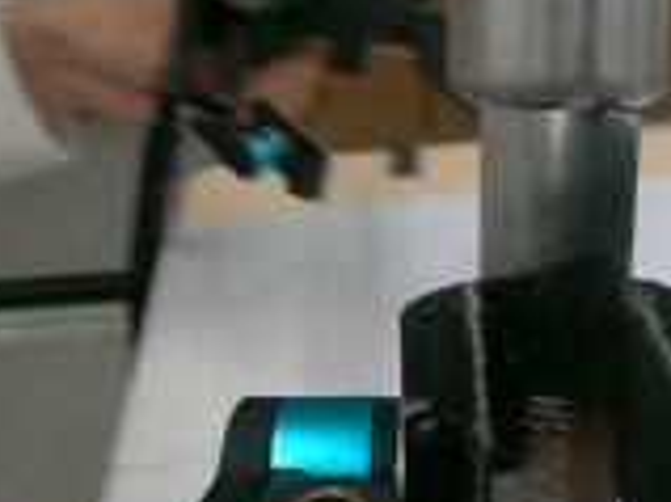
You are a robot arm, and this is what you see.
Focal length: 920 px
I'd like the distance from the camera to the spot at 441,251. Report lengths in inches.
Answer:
21.1 inches
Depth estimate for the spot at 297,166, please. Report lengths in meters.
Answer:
0.350 meters
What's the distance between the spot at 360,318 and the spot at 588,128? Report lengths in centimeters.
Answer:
40.5 centimeters
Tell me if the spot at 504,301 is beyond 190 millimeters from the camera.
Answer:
No
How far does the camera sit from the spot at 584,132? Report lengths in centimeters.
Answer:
9.0 centimeters
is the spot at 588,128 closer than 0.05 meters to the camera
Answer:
No
